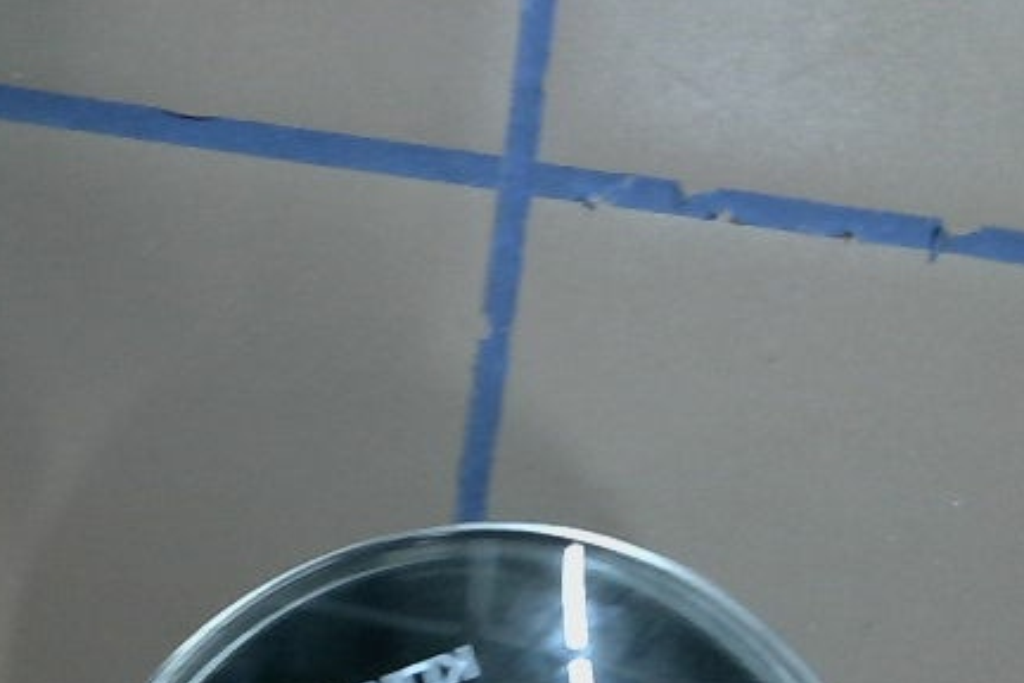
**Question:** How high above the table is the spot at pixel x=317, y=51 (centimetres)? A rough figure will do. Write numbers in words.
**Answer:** zero centimetres

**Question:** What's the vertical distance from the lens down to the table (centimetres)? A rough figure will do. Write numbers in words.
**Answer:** thirty-one centimetres

